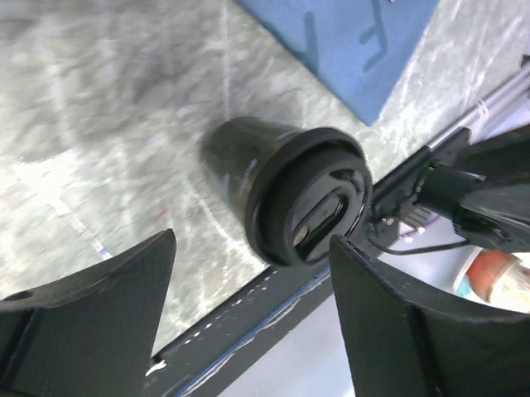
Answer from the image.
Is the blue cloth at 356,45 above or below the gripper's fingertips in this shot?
Above
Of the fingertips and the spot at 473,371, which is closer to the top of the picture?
The fingertips
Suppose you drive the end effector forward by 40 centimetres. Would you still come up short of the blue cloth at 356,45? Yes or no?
No
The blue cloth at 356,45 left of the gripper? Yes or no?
No
